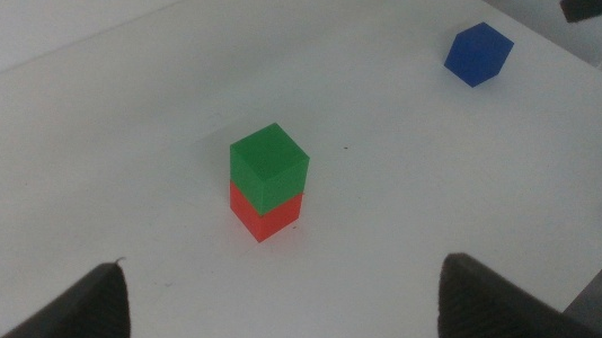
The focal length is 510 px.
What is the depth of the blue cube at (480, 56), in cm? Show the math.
Physical size ≈ 7.0 cm
Endpoints: (455, 38), (499, 69)
Apparent size = √((499 - 455)² + (69 - 38)²) = 54 px
Distance from the camera = focal length × physical size / apparent size = 510 × 7.0 / 54 = 66.1 cm
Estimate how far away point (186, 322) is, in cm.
45.3
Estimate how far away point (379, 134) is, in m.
0.600
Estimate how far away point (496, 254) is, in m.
0.508
